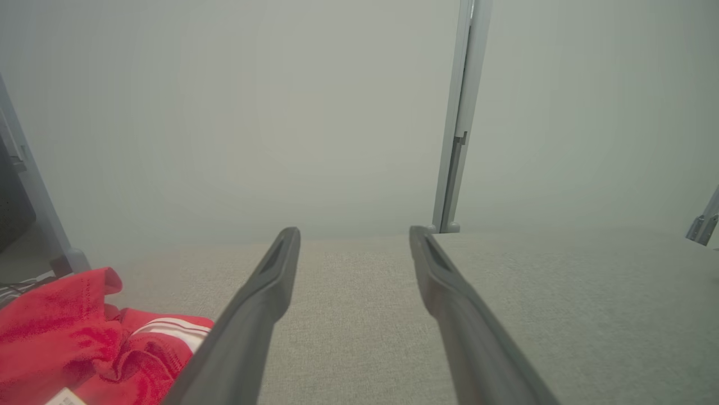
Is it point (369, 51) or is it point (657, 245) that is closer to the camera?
point (657, 245)

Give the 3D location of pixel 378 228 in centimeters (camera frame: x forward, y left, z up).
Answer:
(79.9, -5.3, -3.7)

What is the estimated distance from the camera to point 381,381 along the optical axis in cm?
23.8

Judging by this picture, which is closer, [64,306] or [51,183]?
[64,306]

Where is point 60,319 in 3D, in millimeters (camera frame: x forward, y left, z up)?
(224, 259, -90)

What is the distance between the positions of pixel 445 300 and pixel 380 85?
0.658 metres

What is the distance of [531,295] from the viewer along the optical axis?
33.6cm

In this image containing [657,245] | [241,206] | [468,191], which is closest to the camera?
[657,245]

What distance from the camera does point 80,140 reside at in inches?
23.17

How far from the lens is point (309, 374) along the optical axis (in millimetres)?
244

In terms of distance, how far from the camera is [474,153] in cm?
75.0

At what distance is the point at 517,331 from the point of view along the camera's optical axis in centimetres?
28.5

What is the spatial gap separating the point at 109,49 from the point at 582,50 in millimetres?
1077

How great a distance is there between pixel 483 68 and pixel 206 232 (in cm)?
81.5

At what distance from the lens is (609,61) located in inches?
26.64

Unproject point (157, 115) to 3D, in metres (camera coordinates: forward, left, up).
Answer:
(0.598, 0.450, 0.222)

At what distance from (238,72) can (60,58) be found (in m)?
0.354

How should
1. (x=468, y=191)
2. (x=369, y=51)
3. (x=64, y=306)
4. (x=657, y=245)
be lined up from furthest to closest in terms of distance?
1. (x=468, y=191)
2. (x=369, y=51)
3. (x=657, y=245)
4. (x=64, y=306)

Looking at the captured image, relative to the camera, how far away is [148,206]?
26.54 inches

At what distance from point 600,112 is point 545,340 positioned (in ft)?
2.544

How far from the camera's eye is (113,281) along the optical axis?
27.4 centimetres

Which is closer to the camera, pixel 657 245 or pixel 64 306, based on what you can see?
pixel 64 306

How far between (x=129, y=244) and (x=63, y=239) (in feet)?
0.532
